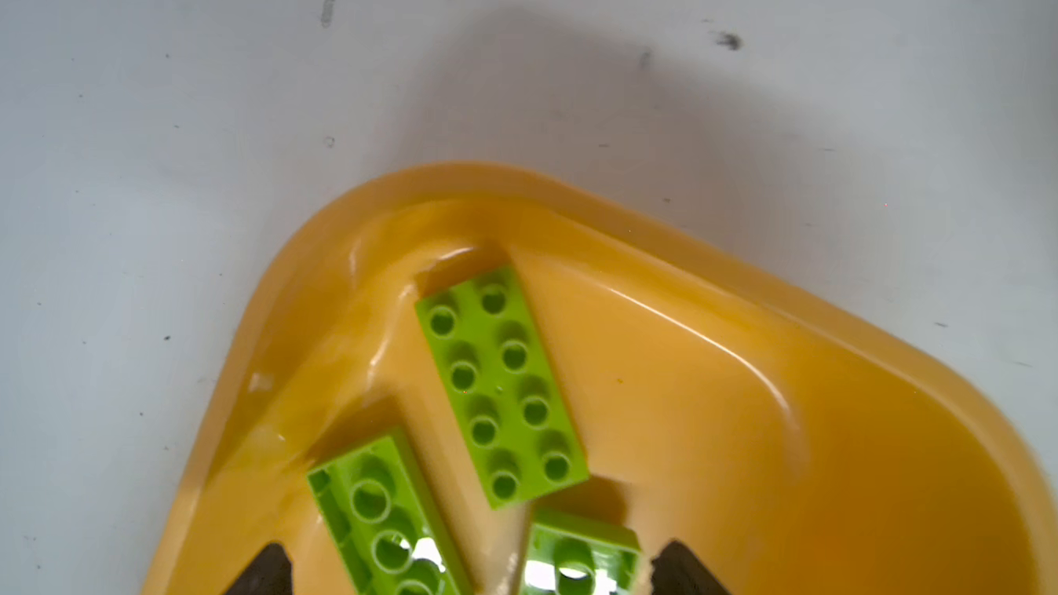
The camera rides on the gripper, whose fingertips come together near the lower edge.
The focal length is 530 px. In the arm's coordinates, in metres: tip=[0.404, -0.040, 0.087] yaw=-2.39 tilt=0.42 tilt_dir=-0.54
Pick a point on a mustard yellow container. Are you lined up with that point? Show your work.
Mustard yellow container: pixel (781, 312)
Spot straight below the gripper: (489, 439)
Error right in the picture ≈ 0.055 m
Error up in the picture ≈ 0.043 m
Picture right, in the arm's axes = (cos(yaw), sin(yaw)) = (cos(-2.39), sin(-2.39)) = (-0.731, -0.683)
Picture up, in the arm's axes = (-sin(yaw), cos(yaw)) = (0.683, -0.731)
Move = error right × picture right + error up × picture up = 0.055 × (-0.731, -0.683) + 0.043 × (0.683, -0.731) = (-0.011, -0.069) m
New position = tip + move = (0.404, -0.040) + (-0.011, -0.069) = (0.393, -0.109) m
Length of the move = √((-0.011)² + (-0.069)²) = 0.070 m
Lined up (within 0.02 m)? 0.070 ≥ 0.02, so no
